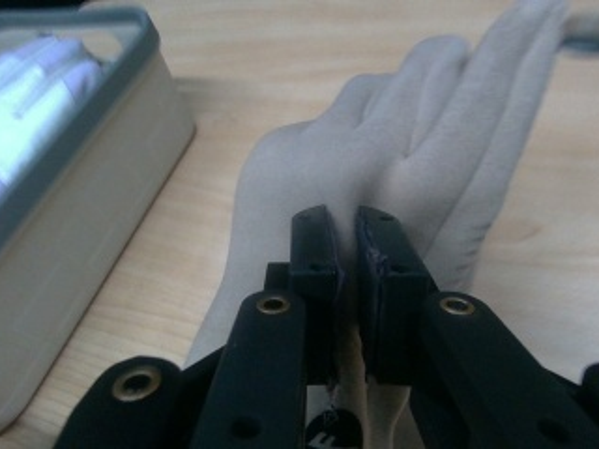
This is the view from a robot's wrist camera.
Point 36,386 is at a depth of 8.7 inches.
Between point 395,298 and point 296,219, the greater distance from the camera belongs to point 296,219.
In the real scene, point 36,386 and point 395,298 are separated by 9.0 inches, point to point.
